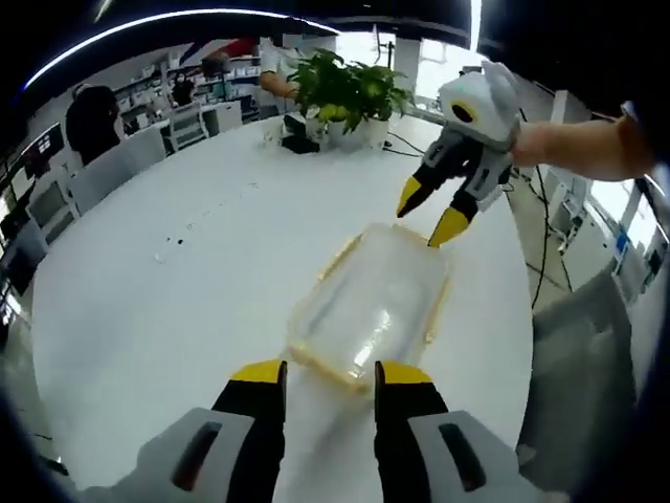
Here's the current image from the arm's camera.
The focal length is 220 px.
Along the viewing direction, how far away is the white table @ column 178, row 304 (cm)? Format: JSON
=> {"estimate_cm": 23.8}
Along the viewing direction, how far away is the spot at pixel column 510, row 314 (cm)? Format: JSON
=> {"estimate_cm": 25.7}
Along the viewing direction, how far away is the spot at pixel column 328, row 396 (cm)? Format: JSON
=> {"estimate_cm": 18.6}
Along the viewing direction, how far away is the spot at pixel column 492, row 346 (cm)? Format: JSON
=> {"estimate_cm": 22.3}
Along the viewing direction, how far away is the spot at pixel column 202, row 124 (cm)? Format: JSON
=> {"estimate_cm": 226.1}
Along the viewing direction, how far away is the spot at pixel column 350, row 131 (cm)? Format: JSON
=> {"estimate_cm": 57.8}
